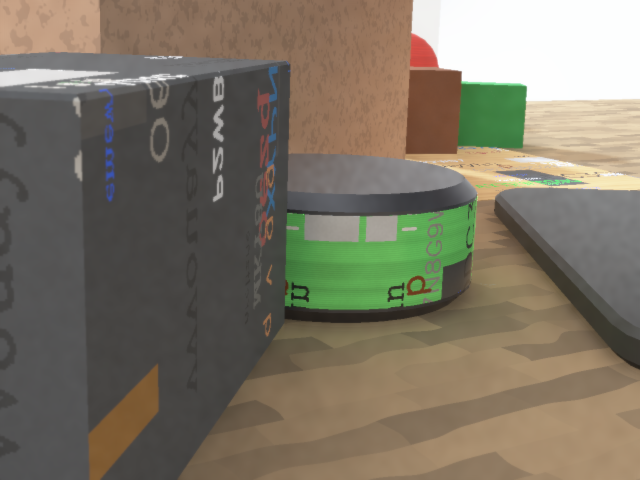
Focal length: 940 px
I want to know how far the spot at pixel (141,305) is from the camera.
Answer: about 0.138 m
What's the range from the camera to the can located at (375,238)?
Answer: about 0.243 m
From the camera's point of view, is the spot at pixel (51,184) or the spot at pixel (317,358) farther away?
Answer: the spot at pixel (317,358)
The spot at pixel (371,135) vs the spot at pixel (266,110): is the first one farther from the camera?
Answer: yes
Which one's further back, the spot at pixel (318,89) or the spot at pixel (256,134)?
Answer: the spot at pixel (318,89)
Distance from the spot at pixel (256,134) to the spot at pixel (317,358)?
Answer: about 0.057 m
